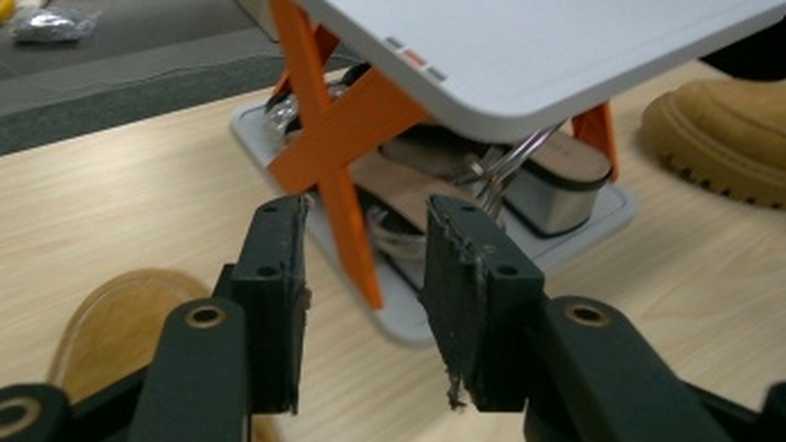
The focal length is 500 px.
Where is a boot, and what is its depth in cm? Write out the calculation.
Position in the image: (725, 126)
Edge pixels: (725, 80), (725, 194)
Span in the image = 194 − 80 = 114 px
Real span ≈ 9.4 cm
Depth = focal length × real span / span in the image = 500 × 9.4 / 114 = 41.2 cm
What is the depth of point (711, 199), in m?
0.403
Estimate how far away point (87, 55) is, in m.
1.643
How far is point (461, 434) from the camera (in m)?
0.263
